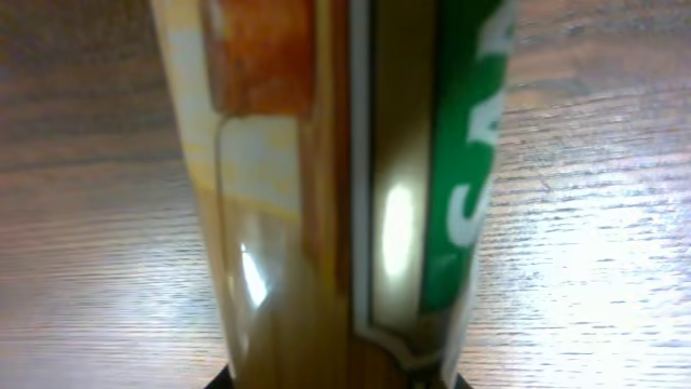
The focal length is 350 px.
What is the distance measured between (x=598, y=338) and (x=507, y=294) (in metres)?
0.029

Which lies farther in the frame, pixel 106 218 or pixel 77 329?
pixel 77 329

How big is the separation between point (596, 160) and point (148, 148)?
12.0cm

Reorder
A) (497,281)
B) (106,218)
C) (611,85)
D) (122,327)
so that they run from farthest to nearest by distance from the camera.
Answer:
(122,327)
(106,218)
(497,281)
(611,85)

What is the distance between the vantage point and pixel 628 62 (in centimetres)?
7.2

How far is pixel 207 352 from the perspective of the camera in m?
0.136

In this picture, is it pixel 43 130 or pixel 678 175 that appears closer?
pixel 678 175

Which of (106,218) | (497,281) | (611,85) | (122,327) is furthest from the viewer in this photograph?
(122,327)

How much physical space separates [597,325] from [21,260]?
0.203m

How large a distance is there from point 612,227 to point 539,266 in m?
0.020

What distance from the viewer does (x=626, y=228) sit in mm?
86

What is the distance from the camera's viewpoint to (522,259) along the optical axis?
0.094m

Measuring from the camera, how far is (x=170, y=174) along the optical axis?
0.350ft

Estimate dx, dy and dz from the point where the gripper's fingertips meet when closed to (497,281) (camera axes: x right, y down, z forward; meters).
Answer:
(0.044, -0.010, 0.003)

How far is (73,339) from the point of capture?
0.151 metres

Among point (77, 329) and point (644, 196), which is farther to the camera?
point (77, 329)

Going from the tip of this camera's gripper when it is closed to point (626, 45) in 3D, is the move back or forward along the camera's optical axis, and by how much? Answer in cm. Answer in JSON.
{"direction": "back", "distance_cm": 2.3}

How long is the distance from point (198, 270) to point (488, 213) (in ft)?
0.310

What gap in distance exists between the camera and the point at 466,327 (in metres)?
0.107

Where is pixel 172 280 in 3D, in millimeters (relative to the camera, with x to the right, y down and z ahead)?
(-61, 31, 124)

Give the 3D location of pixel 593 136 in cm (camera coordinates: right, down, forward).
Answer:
(5.7, -1.3, 7.9)

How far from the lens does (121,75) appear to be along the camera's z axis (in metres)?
0.097

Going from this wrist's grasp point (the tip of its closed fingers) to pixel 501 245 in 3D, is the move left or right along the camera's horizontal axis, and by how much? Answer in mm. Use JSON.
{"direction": "right", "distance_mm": 43}

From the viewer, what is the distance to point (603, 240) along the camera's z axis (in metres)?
0.088

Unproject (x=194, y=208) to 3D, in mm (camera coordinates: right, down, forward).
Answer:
(-46, 5, 110)

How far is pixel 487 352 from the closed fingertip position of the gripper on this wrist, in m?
0.050

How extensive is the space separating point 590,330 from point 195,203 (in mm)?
122
